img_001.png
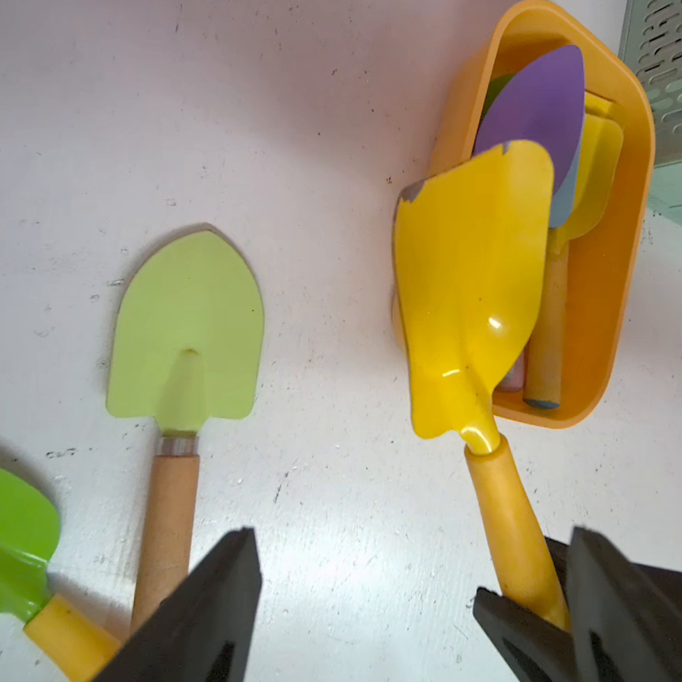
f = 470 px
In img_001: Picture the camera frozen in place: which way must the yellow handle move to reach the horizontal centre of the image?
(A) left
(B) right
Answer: (A) left
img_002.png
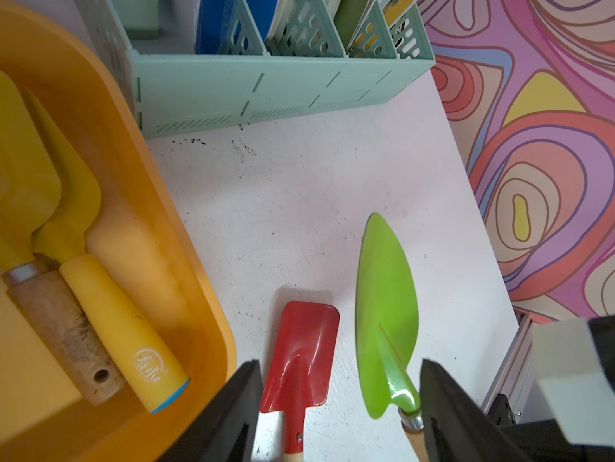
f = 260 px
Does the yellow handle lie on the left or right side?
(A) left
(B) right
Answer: (A) left
